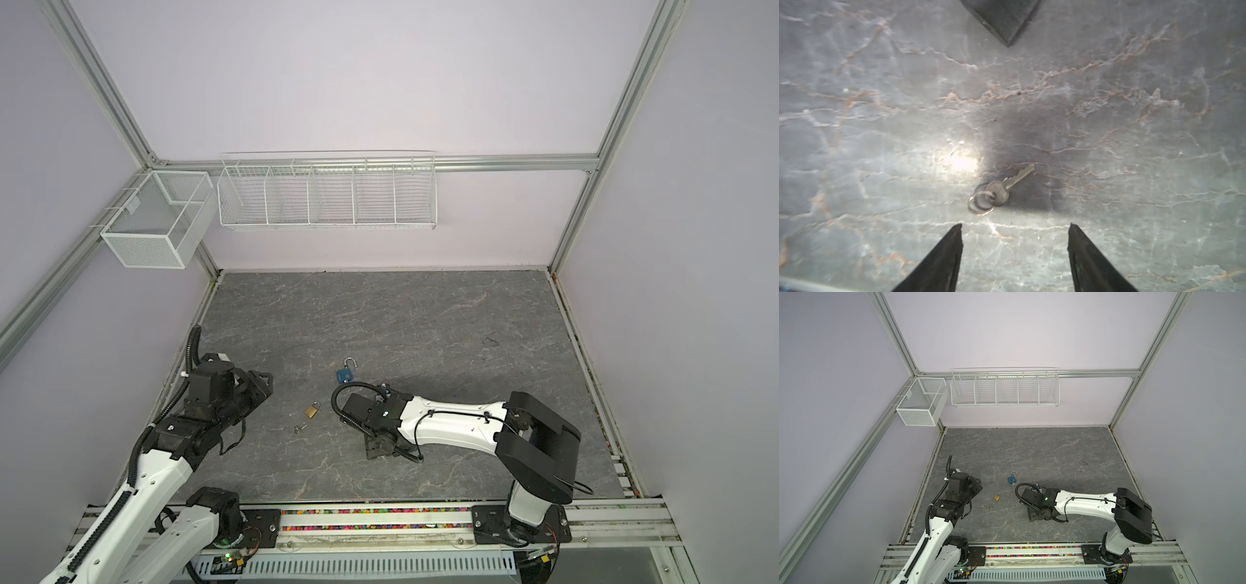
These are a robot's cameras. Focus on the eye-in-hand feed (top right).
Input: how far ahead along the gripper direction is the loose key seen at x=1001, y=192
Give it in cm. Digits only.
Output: 2.9
